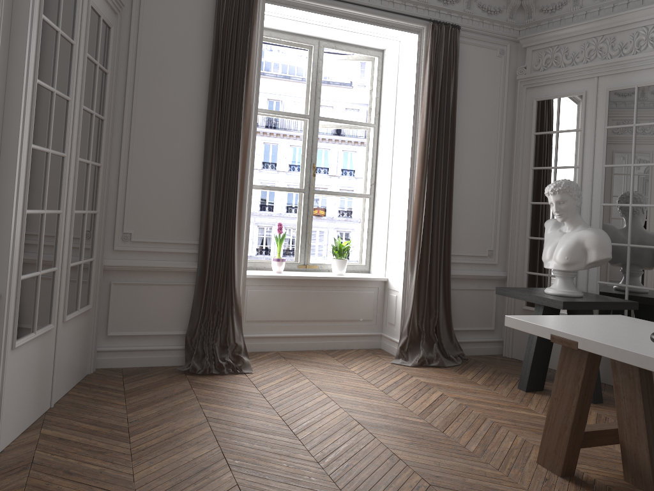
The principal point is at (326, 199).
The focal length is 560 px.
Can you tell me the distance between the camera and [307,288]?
5252 mm

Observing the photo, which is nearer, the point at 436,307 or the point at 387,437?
the point at 387,437

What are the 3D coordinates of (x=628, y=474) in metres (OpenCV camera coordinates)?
(1.53, 1.39, 2.87)

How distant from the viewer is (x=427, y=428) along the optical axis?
11.3 ft

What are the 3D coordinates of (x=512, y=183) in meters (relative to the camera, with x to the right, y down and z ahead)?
(1.83, -0.16, 5.56)

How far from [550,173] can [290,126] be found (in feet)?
14.0

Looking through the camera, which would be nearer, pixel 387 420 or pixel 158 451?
pixel 158 451

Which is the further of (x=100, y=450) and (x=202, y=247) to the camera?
(x=202, y=247)

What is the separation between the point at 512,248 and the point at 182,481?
3.93 m

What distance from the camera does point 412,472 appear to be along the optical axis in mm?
2825

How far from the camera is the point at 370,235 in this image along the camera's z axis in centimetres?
583

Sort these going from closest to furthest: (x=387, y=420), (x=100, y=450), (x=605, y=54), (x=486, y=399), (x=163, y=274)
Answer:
(x=100, y=450)
(x=387, y=420)
(x=486, y=399)
(x=163, y=274)
(x=605, y=54)

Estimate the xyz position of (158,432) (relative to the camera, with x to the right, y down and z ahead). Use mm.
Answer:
(-927, 1282, 3111)

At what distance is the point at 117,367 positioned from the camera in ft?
14.0

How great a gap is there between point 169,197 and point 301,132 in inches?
170

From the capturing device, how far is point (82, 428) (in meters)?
3.10

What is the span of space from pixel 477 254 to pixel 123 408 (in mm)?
3498

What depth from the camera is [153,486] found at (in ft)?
8.24

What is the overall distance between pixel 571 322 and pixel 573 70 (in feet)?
9.42

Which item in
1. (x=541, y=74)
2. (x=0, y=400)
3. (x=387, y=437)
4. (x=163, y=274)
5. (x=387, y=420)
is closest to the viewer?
(x=0, y=400)

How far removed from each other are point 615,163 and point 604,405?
1976 mm

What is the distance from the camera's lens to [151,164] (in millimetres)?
4409

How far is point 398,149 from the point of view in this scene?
550cm
